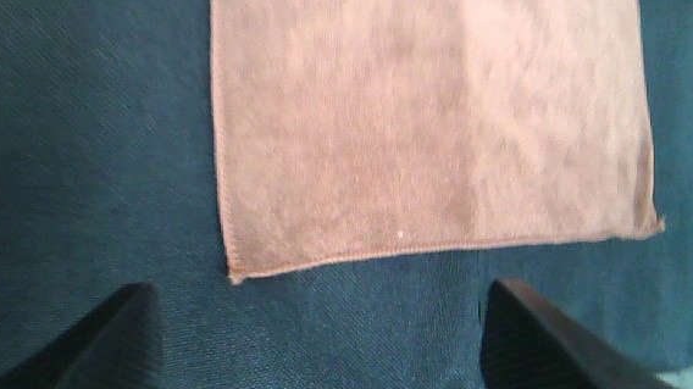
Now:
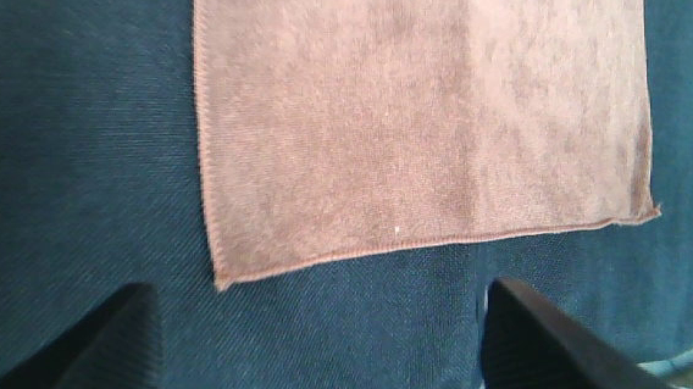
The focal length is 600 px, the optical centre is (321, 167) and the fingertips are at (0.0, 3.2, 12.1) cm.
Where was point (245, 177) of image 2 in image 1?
[257, 183]
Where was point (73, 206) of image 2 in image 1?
[103, 205]
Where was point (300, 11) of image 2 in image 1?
[307, 35]
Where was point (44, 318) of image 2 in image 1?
[77, 305]
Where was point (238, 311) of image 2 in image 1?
[250, 304]
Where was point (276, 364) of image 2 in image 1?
[285, 355]
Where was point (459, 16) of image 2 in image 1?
[456, 40]
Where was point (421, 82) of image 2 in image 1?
[421, 99]
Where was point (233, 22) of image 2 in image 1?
[247, 45]
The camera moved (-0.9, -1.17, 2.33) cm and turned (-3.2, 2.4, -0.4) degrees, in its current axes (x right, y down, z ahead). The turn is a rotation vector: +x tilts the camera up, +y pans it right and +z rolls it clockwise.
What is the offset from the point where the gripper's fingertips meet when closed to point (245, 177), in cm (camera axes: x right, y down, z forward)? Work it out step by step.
In image 1: (257, 183)
Lens distortion: small
Corrected for the turn = (257, 183) rotated by (3.2, -2.4, 0.4) degrees = (231, 149)
Shift in y = 149 - 177 = -28 px
Pixels from centre = 149 - 167 = -18 px
Depth = (focal length × move down - pixels from centre × move ahead) / shift = (600 × (-1.17) - (-18) × 2.33) / (-28) = (-702 - (-41.94)) / (-28) = -660.06 / (-28) = 23.6 cm
Right of the camera = (x - centre x) × depth / focal length = (245 - 321) × 23.6 / 600 = -3.0 cm
Down from the camera = (y - centre y) × depth / focal length = (177 - 167) × 23.6 / 600 = 0.4 cm
Offset = (right, down, depth) - fingertips = (-3.0, 0.4, 23.6) - (0.0, 3.2, 12.1) = (-3.0, -2.8, 11.5) cm
Is that point where the fingertips would close? no
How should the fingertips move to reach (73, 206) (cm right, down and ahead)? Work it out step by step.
In image 1: (103, 205)
Lens distortion: small
Corrected for the turn = (103, 205) rotated by (3.2, -2.4, 0.4) degrees = (74, 170)
Shift in y = 170 - 206 = -36 px
Pixels from centre = 170 - 167 = 3 px
Depth = (focal length × move down - pixels from centre × move ahead) / shift = (600 × (-1.17) - 3 × 2.33) / (-36) = (-702 - 6.99) / (-36) = -708.99 / (-36) = 19.7 cm
Right of the camera = (x - centre x) × depth / focal length = (73 - 321) × 19.7 / 600 = -8.1 cm
Down from the camera = (y - centre y) × depth / focal length = (206 - 167) × 19.7 / 600 = 1.3 cm
Offset = (right, down, depth) - fingertips = (-8.1, 1.3, 19.7) - (0.0, 3.2, 12.1) = (-8.1, -1.9, 7.6) cm
Is that point where the fingertips would close? no
